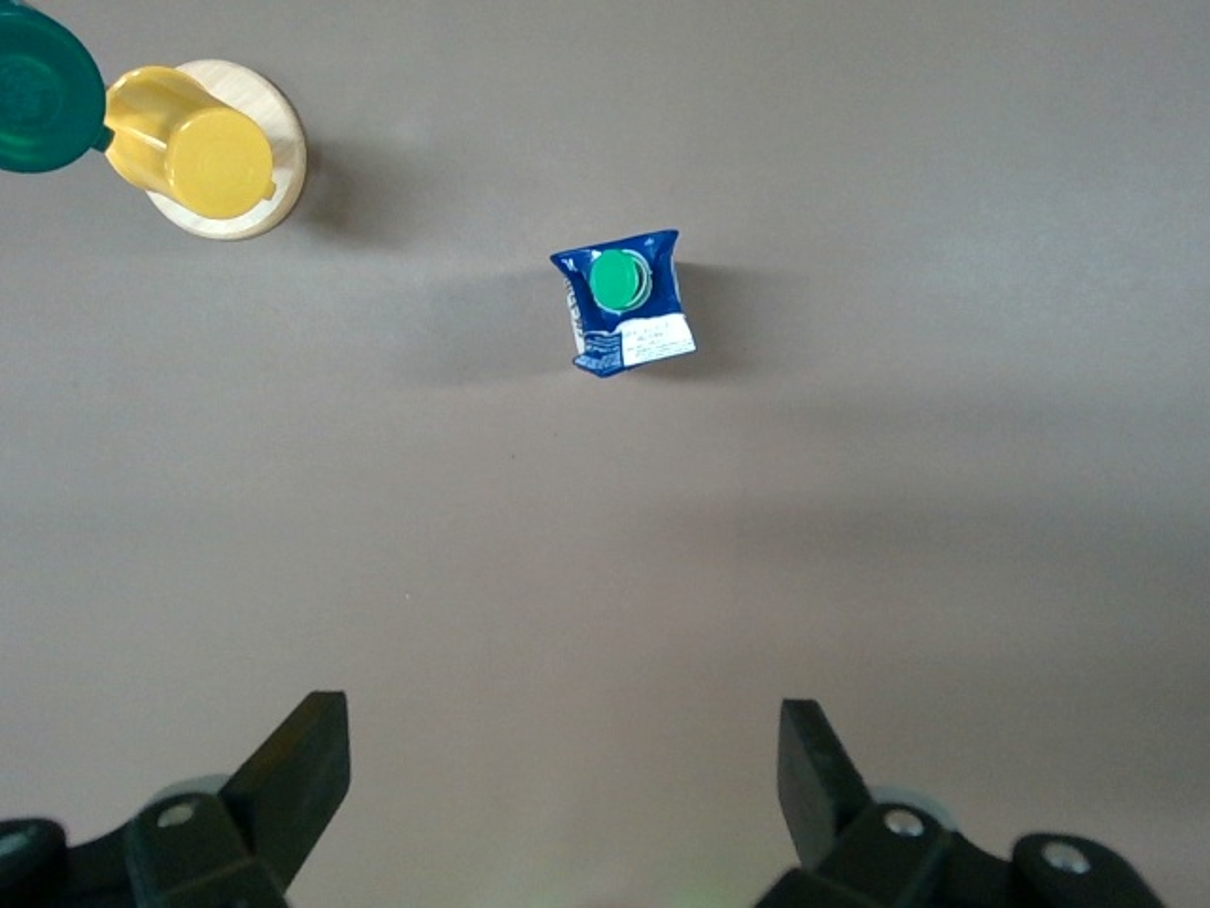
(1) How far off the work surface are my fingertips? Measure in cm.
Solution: ~41.7 centimetres.
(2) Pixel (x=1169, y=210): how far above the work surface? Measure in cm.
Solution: ~0.0 centimetres.
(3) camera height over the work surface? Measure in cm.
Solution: ~56.8 centimetres.
